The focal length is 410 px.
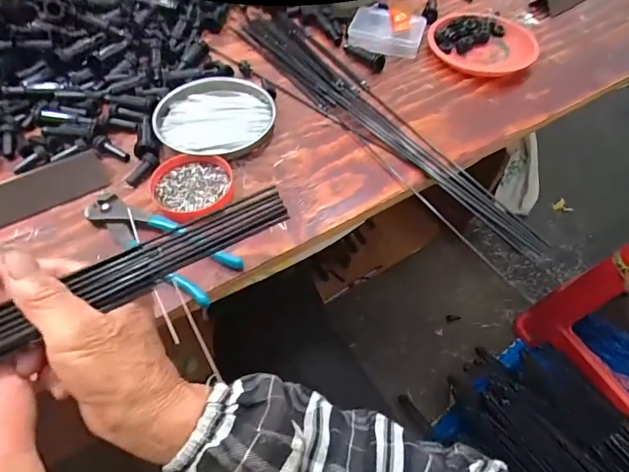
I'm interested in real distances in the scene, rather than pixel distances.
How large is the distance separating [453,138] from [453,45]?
189 millimetres

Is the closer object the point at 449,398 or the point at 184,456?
the point at 184,456

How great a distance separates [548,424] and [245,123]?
85.4cm

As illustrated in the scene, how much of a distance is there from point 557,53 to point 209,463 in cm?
69.5

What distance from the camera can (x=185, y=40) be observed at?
599 millimetres

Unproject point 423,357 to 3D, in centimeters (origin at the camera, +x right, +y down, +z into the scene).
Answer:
(29.8, 32.8, 109.1)

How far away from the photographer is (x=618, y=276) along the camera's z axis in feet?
2.594

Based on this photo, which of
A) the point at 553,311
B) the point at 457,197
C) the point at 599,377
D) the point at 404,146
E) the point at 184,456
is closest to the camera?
the point at 184,456

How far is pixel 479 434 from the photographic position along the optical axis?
0.865 m

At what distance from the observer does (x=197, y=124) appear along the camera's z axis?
0.503 metres

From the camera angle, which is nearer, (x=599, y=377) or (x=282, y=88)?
(x=282, y=88)

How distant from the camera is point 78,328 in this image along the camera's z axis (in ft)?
0.789

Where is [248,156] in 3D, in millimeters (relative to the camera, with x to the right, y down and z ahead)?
(-72, -90, 482)

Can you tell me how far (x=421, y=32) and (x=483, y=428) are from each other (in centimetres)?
79.2

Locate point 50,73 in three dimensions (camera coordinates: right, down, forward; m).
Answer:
(-0.323, -0.201, 0.555)

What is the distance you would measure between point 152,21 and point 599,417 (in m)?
1.119

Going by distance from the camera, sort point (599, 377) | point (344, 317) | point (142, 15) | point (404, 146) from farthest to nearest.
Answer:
1. point (344, 317)
2. point (599, 377)
3. point (142, 15)
4. point (404, 146)

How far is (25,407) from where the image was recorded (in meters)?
0.246

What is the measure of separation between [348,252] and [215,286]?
905mm

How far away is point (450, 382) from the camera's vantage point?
3.247 ft

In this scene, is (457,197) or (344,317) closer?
(457,197)

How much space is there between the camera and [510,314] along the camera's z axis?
1.134 metres

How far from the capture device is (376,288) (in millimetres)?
1190
